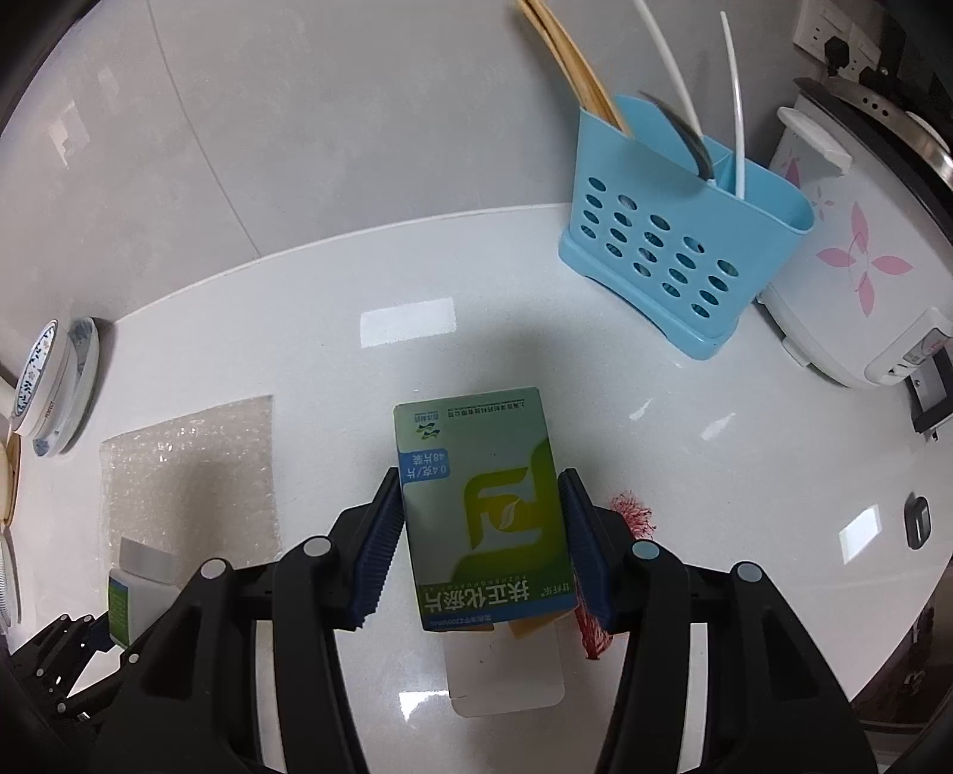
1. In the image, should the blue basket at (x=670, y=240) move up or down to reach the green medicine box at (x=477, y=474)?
down
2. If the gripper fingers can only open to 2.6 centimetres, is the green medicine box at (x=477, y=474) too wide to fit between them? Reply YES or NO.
YES
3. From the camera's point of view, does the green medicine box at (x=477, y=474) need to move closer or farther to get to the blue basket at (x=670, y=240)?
farther
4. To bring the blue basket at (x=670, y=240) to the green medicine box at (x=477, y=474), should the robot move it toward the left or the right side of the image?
left
